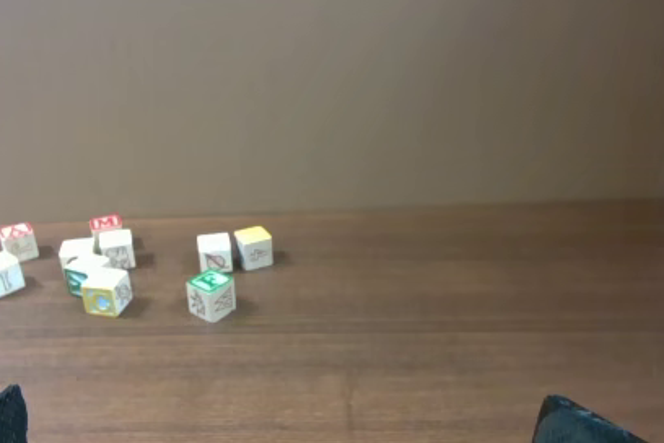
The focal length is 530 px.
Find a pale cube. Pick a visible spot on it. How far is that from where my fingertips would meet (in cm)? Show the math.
Where the fingertips would meet: at (278, 420), depth ≈ 9.5 cm
Pale cube: at (106, 285), depth ≈ 44.2 cm
Ahead = object depth − fingertip depth = 44.2 − 9.5 = 34.7 cm
Right of the fingertips ≈ -14.5 cm
Down from the fingertips ≈ 1.5 cm
Distance = √(ahead² + right² + down²) = √(34.7² + (-14.5)² + 1.5²) = 37.6 cm
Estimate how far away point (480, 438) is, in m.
0.32
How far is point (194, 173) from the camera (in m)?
0.62
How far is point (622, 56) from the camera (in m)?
0.57
